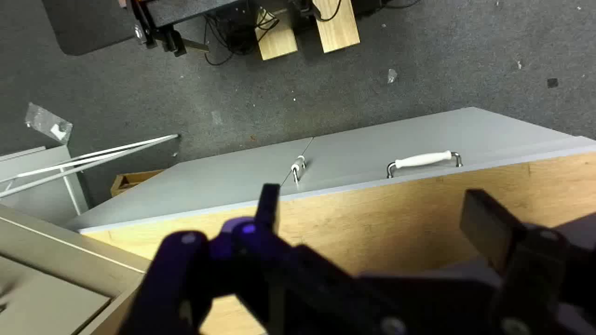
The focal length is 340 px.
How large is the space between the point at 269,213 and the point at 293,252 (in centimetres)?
3.7

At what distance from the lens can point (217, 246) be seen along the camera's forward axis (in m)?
0.118

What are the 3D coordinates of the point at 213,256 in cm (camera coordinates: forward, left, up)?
(11.5, 2.9, -2.9)

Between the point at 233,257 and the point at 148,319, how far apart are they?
34 mm

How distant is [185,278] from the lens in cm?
9.6

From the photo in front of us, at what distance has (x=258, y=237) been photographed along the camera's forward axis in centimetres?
11.7

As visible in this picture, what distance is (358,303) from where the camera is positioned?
0.077 m

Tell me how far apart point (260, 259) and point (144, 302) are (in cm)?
3.2

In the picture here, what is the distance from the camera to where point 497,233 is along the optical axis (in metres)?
0.130

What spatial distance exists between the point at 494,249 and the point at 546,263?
39mm

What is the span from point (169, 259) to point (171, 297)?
1.8 cm

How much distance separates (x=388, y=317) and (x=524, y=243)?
0.220 feet

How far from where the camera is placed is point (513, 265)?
0.308ft

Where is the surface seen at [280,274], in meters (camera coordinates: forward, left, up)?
(0.090, 0.005, -0.028)

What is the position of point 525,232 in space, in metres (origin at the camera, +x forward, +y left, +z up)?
(0.121, -0.080, -0.022)

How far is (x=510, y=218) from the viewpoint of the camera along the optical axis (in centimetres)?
12.7

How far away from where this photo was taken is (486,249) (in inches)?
5.45

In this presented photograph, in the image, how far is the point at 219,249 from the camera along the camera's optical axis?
0.117 meters
